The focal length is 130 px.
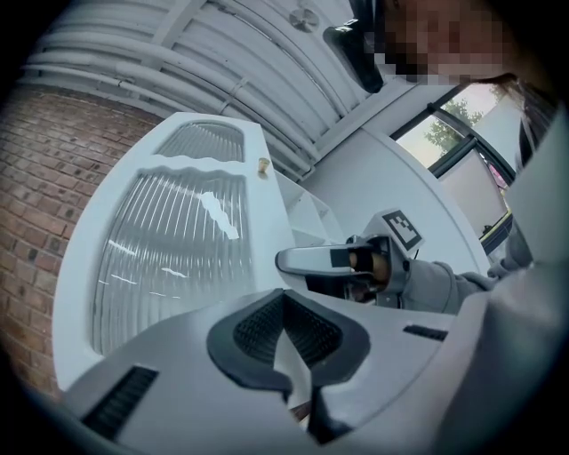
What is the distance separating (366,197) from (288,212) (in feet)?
2.608

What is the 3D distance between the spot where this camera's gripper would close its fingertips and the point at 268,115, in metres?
1.176

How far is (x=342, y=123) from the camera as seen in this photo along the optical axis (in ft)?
4.263

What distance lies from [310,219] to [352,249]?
0.576m

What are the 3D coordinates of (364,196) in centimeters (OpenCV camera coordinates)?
(73.7, -26.8, 111.5)

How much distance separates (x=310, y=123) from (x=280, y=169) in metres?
0.677

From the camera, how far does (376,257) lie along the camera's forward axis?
12.6 cm

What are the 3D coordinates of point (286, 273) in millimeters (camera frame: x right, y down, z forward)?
(3, 46, 125)

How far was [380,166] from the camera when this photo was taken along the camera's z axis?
3.424 ft

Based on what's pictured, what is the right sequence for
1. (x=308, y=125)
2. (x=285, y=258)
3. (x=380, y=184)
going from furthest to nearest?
(x=308, y=125) → (x=380, y=184) → (x=285, y=258)

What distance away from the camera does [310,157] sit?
134.9 centimetres

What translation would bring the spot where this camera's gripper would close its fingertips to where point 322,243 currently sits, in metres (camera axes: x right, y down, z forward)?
(0.169, 0.026, 0.493)

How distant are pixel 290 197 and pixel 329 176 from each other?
3.096 ft

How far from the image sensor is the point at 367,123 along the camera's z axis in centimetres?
119.2

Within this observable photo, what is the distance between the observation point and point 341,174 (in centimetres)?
134.2

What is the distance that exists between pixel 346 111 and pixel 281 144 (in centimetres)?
101.0

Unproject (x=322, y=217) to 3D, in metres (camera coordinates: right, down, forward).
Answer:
(0.283, -0.064, 0.966)

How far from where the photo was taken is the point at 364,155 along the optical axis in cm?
118.3

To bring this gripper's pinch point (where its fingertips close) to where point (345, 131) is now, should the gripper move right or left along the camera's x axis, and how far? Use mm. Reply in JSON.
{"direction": "right", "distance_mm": 700}

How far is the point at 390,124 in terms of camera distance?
3.729 ft

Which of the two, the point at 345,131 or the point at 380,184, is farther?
the point at 345,131

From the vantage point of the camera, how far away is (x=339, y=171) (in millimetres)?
1374

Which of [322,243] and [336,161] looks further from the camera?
[336,161]

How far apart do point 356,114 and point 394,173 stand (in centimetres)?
89.1

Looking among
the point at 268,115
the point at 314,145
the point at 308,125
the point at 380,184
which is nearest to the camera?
the point at 268,115
